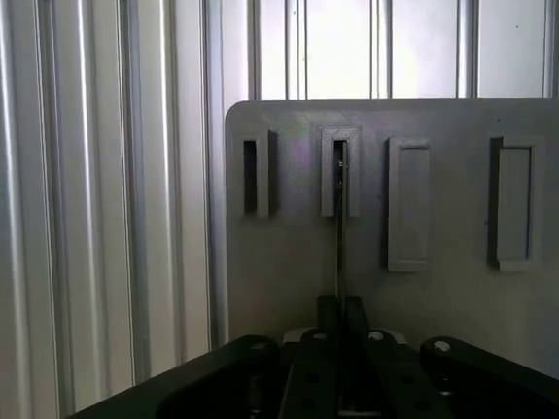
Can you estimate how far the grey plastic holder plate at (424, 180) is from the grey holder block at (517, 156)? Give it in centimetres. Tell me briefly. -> 4.1 centimetres or so.
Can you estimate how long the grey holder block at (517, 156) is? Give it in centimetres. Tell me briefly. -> Around 5.8 centimetres, longest side.
